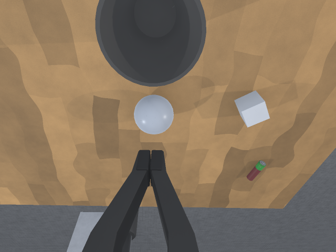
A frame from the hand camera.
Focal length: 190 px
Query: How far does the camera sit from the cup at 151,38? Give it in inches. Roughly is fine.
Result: Approximately 9 in.
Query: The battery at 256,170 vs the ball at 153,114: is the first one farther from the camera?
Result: Yes.
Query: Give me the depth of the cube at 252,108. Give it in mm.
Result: The depth is 264 mm.
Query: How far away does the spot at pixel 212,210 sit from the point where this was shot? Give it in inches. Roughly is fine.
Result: Roughly 74 in from the viewpoint.
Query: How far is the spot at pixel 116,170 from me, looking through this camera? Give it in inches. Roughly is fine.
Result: The spot at pixel 116,170 sits about 15 in away.
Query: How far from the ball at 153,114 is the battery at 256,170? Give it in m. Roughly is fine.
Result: About 0.26 m, straight-line.
